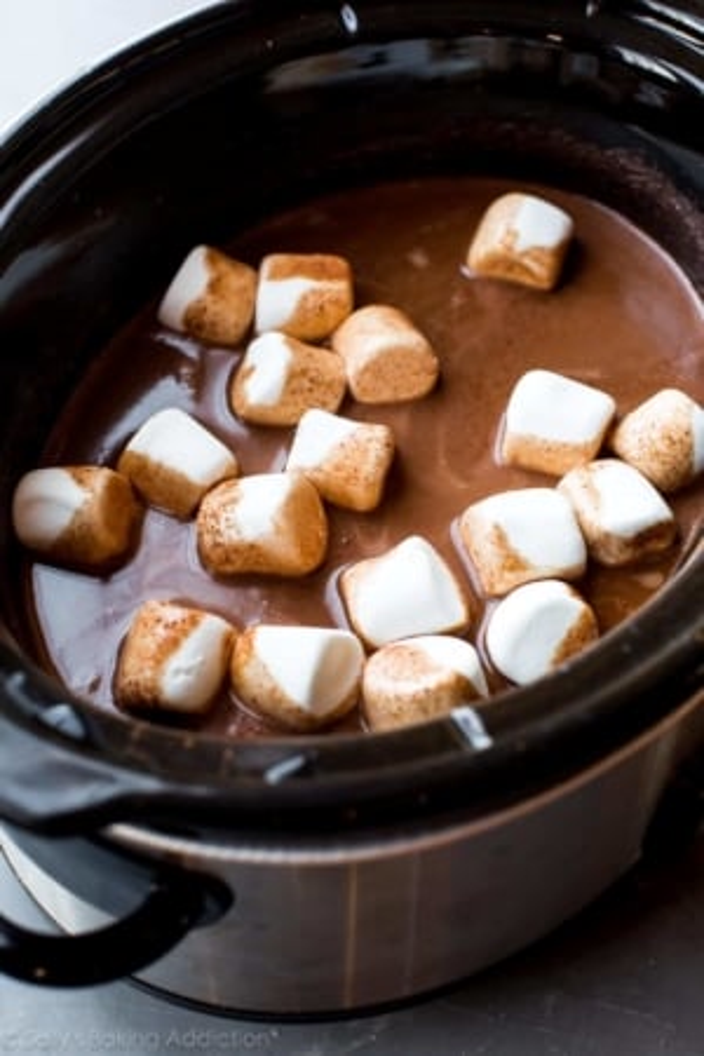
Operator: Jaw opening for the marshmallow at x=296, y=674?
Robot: It measures about 3.0cm.
